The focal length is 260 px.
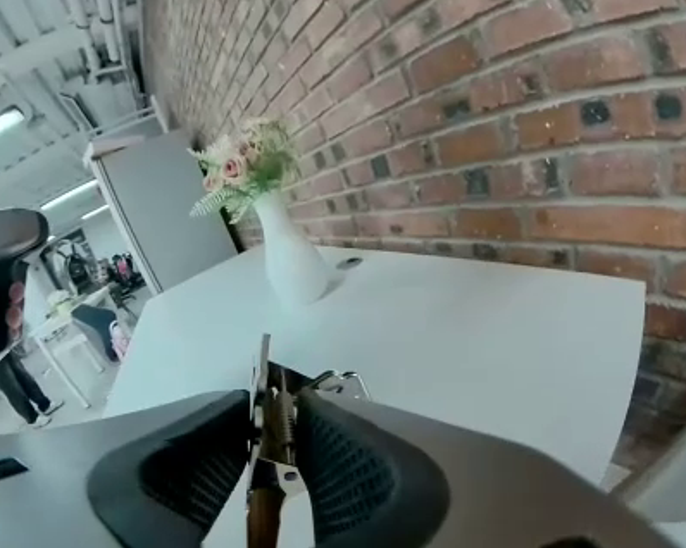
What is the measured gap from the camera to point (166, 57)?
1043 mm

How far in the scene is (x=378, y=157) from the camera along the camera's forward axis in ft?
1.603

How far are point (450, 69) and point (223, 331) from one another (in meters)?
0.577

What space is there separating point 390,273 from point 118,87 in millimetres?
3181

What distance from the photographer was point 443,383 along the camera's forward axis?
0.804 feet

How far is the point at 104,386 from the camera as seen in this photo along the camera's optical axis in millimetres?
1713

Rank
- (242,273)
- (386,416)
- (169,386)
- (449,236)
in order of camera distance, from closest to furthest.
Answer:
1. (386,416)
2. (169,386)
3. (449,236)
4. (242,273)

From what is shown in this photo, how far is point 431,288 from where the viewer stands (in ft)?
1.310

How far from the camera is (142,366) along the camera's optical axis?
40.3 centimetres

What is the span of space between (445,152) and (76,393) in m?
2.770

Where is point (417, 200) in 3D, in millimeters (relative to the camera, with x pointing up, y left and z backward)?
(132, -141, -478)

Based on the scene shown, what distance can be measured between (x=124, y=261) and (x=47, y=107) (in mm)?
2548

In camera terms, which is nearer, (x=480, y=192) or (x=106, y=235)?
(x=480, y=192)

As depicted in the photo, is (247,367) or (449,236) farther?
(449,236)

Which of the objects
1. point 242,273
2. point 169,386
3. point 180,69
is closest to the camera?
point 169,386

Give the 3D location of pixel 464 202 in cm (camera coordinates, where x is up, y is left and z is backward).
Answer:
(11.0, -19.8, -41.2)

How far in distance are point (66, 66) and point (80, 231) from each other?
8.391 feet

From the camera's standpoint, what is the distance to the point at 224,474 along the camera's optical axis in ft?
0.252

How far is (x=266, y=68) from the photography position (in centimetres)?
55.7

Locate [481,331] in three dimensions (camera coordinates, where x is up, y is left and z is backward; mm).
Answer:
(-64, -157, -289)

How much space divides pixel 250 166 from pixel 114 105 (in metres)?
3.344

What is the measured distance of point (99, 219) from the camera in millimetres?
2824

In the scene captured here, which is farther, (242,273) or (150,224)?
(150,224)
